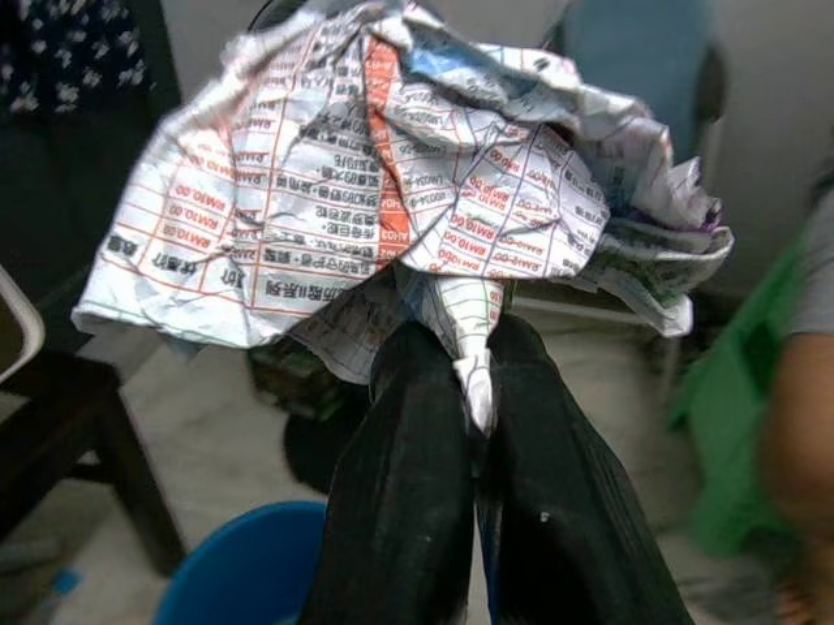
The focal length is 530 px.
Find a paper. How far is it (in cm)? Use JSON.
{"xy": [360, 139], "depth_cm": 9.7}
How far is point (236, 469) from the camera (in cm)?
94.3
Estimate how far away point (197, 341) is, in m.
0.090
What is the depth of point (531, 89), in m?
0.095
